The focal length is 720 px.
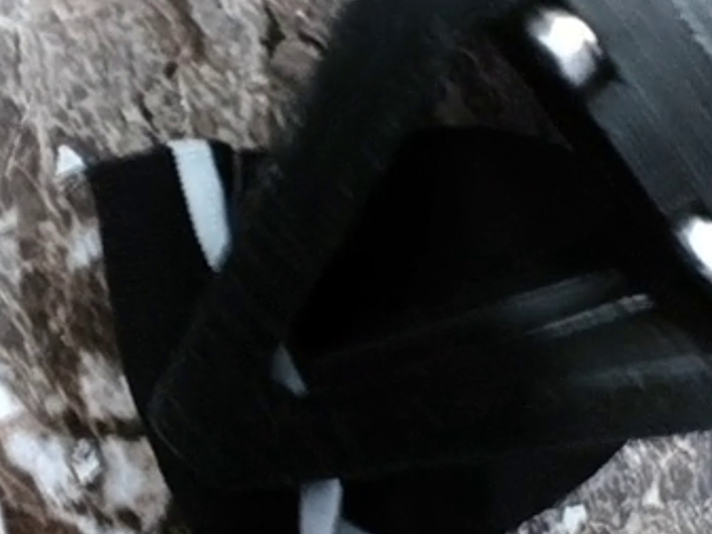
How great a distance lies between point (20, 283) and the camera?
88mm

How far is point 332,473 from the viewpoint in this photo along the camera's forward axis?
3.12 inches

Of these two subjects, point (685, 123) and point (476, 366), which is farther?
point (476, 366)

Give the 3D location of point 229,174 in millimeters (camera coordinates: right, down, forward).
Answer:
(-15, -11, 83)

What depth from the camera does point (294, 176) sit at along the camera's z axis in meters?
0.064

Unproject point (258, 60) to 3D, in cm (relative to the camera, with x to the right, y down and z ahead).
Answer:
(-1.4, -2.9, 9.9)

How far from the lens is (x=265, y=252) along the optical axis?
0.068m

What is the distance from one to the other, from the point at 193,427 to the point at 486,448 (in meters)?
0.033

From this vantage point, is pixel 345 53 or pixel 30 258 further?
pixel 30 258

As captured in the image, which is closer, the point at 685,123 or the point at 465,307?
the point at 685,123

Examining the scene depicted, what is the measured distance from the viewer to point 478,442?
7.3 centimetres

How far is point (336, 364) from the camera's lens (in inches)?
3.36

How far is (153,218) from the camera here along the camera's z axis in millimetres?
81

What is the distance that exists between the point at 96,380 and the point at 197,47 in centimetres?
4.8

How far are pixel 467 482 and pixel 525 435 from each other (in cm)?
5.2

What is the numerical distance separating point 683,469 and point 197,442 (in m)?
0.122

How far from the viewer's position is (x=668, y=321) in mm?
67

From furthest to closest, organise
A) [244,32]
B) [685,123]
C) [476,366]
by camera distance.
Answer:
[244,32]
[476,366]
[685,123]

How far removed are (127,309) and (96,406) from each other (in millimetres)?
18

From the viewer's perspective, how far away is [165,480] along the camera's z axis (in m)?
0.093

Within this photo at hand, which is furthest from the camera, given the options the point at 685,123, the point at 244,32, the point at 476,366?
the point at 244,32

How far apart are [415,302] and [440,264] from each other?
0.011 meters

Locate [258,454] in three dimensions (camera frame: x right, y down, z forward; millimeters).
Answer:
(-11, 21, 80)
